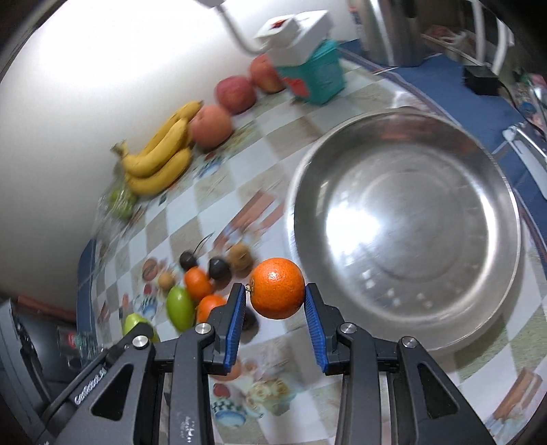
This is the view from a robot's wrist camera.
Operator: In this photo, does the steel bowl @ (x=410, y=329) lie less than 60 mm from the point the shot was taken from? Return a boolean.
Robot: False
Operator: Given the spot at (x=338, y=104) and the spot at (x=341, y=259), return the one farther from the camera.
Robot: spot at (x=338, y=104)
Operator: How far is the spot at (x=282, y=189) from where the picture was taken? (Unit: mm)
Robot: 238
